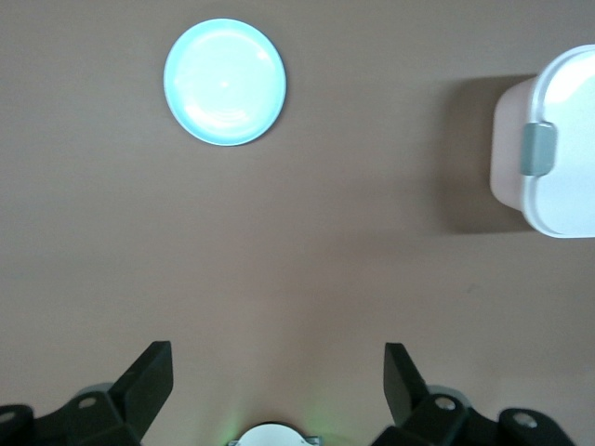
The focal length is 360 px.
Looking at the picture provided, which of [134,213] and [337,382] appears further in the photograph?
[337,382]

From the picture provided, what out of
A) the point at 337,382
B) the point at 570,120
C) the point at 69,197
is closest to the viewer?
the point at 570,120

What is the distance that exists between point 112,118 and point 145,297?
0.31 metres

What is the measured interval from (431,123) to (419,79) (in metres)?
0.07

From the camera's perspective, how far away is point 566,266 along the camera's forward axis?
0.65 m

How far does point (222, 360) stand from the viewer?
0.68 meters

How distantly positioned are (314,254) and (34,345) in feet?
1.80

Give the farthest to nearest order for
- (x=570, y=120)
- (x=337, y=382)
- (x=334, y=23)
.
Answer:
1. (x=337, y=382)
2. (x=334, y=23)
3. (x=570, y=120)

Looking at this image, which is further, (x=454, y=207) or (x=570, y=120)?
(x=454, y=207)

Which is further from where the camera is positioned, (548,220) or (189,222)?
(189,222)

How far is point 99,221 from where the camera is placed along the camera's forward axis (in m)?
0.61

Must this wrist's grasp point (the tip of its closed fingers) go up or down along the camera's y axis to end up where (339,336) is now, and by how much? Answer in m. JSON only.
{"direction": "down", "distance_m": 0.142}

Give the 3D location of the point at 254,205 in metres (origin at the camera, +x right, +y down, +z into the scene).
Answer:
(-0.078, -0.036, 0.613)

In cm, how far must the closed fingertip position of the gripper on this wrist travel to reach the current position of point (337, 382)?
58.3

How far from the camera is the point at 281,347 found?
0.67 m

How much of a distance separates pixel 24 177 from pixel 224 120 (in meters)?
0.35

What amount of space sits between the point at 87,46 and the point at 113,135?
136 mm

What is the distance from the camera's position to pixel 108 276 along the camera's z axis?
2.089ft

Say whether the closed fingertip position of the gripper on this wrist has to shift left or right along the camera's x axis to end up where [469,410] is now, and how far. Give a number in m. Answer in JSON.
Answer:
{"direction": "right", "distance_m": 0.059}

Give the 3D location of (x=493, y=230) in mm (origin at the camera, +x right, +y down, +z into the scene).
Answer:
(339, 7, 630)

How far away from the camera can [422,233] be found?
2.063ft

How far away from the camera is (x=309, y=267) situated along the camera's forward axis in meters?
0.64

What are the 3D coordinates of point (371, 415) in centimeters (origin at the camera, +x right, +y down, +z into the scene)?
(14.0, 37.4, 70.9)

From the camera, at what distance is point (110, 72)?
563 mm

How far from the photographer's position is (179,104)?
0.56 metres

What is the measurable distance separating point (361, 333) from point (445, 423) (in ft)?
1.95

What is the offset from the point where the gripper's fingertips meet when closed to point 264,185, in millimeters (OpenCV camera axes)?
(-50, -132, 441)
